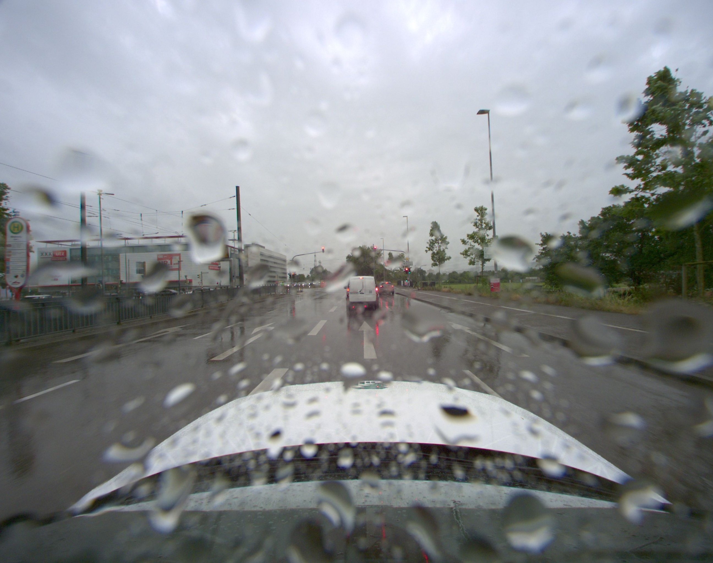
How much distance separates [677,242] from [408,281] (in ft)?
96.7

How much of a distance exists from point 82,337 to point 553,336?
12.4 meters

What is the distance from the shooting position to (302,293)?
1460 inches

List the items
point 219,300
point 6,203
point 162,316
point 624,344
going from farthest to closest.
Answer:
point 6,203 → point 219,300 → point 162,316 → point 624,344

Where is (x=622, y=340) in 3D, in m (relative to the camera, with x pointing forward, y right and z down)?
(5.60, 5.48, 1.26)

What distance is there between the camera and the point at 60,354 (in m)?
7.22

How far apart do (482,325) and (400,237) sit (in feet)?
104

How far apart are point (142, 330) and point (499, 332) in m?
11.4

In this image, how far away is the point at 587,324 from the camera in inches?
290

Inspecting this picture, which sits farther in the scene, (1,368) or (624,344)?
(1,368)

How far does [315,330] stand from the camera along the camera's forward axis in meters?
8.38

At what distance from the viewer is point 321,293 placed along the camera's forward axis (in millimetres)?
64975

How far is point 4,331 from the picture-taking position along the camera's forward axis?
621 centimetres

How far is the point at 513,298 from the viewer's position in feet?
49.5

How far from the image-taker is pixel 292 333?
7.86 metres

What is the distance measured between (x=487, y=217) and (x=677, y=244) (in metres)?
24.5

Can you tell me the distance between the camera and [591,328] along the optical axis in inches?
271

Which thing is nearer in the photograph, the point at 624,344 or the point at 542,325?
the point at 624,344

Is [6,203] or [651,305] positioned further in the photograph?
[6,203]

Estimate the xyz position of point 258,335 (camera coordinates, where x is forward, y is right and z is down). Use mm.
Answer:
(7701, -2963, 1588)

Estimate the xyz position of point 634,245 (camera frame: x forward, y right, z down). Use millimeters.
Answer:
(38029, 38968, -4778)

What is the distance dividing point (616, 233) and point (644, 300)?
34783mm

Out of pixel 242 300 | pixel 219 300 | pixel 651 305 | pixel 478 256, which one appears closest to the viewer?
pixel 651 305
